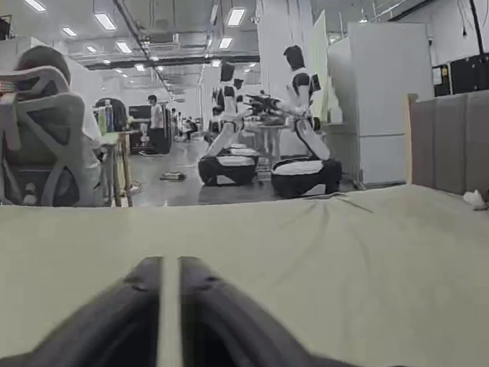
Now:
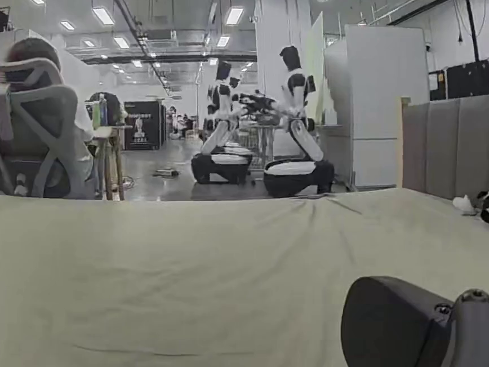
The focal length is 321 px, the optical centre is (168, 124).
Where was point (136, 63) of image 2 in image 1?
[138, 67]
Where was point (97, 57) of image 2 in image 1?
[99, 62]
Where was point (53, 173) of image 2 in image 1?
[62, 181]
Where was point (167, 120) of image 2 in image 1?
[171, 123]
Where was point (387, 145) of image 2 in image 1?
[393, 141]
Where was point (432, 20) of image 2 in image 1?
[434, 14]
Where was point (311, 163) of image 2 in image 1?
[318, 162]
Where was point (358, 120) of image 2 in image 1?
[364, 118]
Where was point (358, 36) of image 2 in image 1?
[360, 33]
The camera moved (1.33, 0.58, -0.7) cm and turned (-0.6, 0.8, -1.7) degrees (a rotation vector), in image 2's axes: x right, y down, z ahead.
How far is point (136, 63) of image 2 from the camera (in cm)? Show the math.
Match in image 1: (138, 67)
Lens distortion: small
Without the rotation = (138, 67) rotated by (0.6, -0.8, 1.7) degrees = (135, 63)
Shift in x = 135 - 136 = -1 px, too small to triangulate
Depth ≈ 799.0 cm
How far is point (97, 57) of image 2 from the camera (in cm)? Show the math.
Match in image 1: (99, 62)
Lens distortion: small
Without the rotation = (99, 62) rotated by (0.6, -0.8, 1.7) degrees = (96, 56)
Shift in x = 96 - 97 = -1 px, too small to triangulate
Depth ≈ 800.6 cm
